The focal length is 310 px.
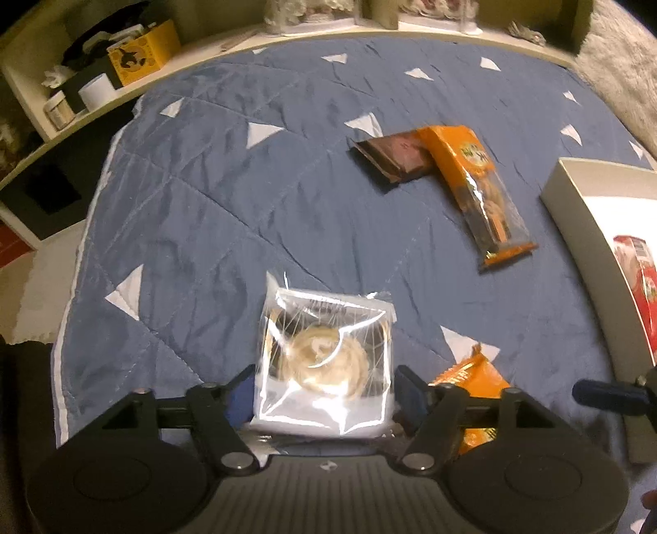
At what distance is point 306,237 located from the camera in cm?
21.6

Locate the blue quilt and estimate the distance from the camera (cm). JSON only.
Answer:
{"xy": [230, 214], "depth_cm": 22.2}

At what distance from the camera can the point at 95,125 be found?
41.1cm

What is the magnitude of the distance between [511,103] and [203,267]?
16.50 inches

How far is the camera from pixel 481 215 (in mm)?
204

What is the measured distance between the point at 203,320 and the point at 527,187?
1.024 ft

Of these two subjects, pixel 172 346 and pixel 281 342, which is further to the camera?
pixel 172 346

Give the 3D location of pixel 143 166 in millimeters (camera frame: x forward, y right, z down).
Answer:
(257, -193, -140)

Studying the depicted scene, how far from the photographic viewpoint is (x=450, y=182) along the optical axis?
224 mm

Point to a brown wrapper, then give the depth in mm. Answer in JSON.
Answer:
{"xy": [390, 158], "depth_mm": 231}

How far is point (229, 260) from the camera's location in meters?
0.207

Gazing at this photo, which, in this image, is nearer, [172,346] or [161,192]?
[172,346]

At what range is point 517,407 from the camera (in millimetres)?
83

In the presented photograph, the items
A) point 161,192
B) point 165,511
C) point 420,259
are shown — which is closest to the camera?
point 165,511

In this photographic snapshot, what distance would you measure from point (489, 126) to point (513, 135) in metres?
0.031

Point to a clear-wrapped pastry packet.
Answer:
(325, 366)

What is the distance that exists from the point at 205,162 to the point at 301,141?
0.091 metres

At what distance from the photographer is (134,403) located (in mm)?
81

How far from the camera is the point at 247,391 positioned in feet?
0.403

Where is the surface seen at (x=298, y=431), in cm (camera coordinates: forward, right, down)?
(12.5, -1.3, 5.8)
